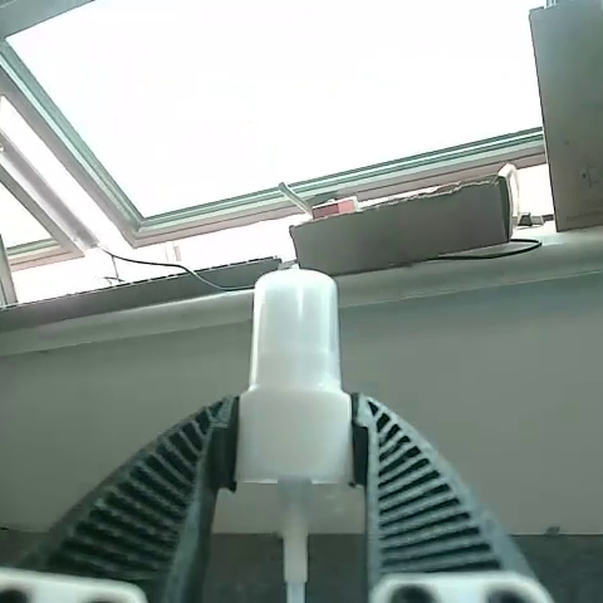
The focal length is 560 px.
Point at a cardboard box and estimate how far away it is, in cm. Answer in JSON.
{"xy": [462, 216], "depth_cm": 42.9}
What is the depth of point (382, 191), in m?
0.854
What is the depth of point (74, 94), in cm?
95.1
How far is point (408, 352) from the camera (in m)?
0.515
